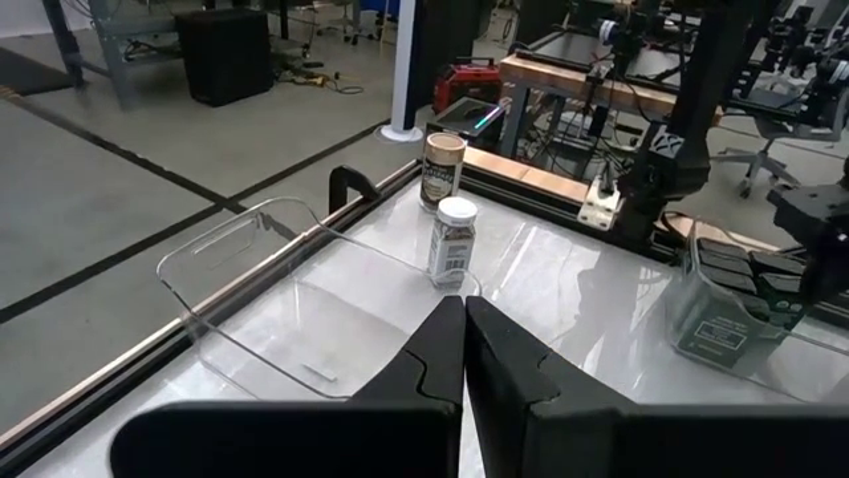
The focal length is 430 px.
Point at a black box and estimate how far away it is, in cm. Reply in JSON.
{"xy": [226, 45], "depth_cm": 312.6}
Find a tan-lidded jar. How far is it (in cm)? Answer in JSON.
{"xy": [443, 145], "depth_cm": 63.6}
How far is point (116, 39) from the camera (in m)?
2.998
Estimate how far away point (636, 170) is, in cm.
61.9
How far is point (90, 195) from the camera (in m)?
2.151
